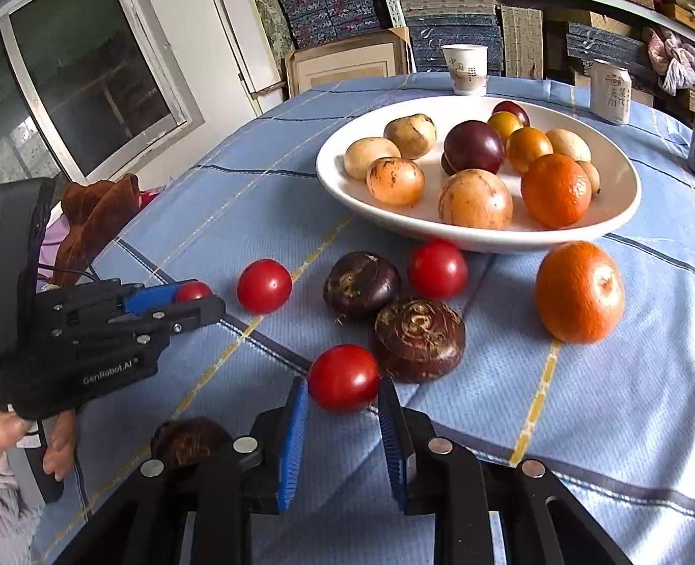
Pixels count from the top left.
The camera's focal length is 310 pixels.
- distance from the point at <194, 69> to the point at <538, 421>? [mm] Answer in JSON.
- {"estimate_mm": 1561}
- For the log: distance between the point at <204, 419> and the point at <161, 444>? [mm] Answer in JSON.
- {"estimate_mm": 26}
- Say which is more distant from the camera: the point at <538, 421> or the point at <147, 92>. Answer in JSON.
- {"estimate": "point at <147, 92>"}
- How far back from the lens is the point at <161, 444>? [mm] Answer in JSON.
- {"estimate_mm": 111}
